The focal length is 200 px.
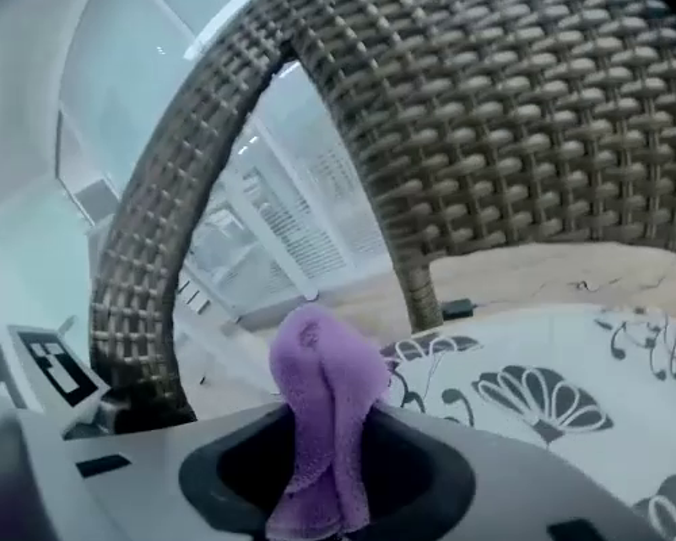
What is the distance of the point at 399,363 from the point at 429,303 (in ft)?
0.16

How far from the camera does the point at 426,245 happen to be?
12.0 cm

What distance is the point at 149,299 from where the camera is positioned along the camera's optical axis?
0.12m

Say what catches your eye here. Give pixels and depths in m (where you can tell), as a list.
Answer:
- cloth [317, 414]: 0.078 m
- seat [568, 388]

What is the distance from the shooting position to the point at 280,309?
3.865 feet

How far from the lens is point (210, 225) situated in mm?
1039

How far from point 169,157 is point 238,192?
2.595ft

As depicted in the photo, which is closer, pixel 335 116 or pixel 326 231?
pixel 335 116

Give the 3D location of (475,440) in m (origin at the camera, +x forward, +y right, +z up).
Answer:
(0.048, 0.048, -0.055)

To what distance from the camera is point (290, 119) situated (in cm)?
68.9

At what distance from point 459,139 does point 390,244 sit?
71 mm

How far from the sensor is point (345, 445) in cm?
7.2

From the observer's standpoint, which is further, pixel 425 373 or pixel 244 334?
pixel 244 334

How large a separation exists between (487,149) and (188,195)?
187 millimetres

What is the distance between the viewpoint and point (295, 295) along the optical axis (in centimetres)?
113.6

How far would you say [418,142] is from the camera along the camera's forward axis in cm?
9.6

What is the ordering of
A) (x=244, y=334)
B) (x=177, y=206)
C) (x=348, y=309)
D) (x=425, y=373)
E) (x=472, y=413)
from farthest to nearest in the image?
1. (x=244, y=334)
2. (x=348, y=309)
3. (x=177, y=206)
4. (x=425, y=373)
5. (x=472, y=413)

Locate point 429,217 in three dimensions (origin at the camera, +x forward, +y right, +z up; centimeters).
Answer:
(11.2, 5.1, 3.1)
